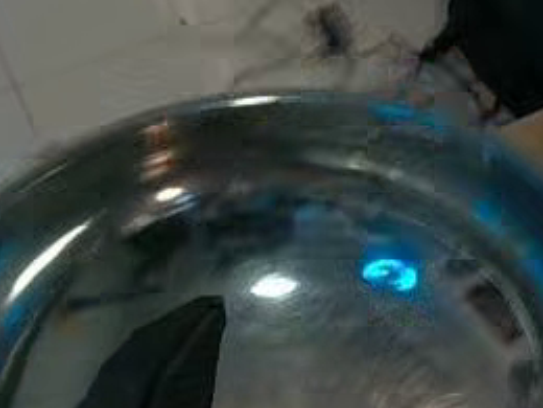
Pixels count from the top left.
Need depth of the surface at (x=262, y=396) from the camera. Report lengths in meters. 0.207
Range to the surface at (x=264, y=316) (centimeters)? 21.7
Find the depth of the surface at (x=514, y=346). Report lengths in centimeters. 20.0
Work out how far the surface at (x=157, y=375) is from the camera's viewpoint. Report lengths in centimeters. 8.6
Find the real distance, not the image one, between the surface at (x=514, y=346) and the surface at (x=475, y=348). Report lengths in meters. 0.010
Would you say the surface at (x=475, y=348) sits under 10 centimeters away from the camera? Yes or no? no
